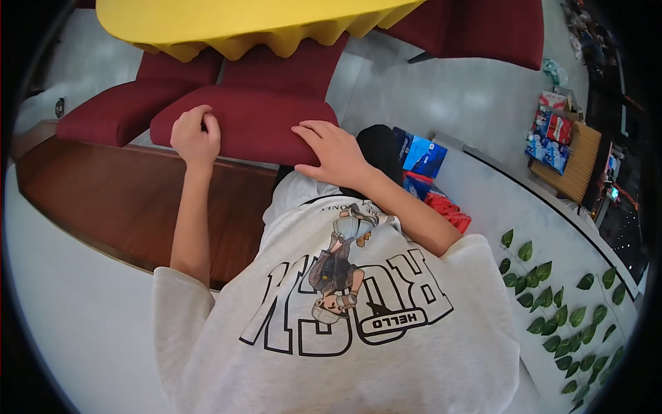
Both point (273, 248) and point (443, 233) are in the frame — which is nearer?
point (273, 248)

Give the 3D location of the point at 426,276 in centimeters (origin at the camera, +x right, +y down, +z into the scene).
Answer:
(11.2, 8.6, 22.3)

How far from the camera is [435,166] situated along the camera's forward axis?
1.259 m

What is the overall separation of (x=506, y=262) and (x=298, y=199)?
0.935 m

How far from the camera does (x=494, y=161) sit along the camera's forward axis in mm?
918

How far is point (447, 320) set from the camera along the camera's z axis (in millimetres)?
171

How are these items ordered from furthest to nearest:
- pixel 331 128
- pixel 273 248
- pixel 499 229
pixel 499 229 → pixel 331 128 → pixel 273 248

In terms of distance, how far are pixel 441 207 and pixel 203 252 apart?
0.975 metres

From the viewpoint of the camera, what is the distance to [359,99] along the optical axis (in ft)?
4.115

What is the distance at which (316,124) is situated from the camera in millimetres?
364

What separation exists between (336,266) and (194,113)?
0.311 metres

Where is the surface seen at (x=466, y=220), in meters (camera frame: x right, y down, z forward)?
(0.693, 0.088, 0.938)

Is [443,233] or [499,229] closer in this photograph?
[443,233]

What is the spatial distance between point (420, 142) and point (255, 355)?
4.220 feet

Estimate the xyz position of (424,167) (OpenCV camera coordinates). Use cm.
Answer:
(58.1, -22.4, 124.3)

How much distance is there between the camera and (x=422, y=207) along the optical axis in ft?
1.081

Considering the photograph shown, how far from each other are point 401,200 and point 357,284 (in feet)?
0.547

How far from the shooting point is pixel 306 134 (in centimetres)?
35.9

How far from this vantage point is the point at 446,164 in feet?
4.037

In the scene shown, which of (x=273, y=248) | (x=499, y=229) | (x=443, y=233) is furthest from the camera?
(x=499, y=229)

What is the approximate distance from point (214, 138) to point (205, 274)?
0.236 m

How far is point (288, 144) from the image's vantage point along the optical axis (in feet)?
1.202
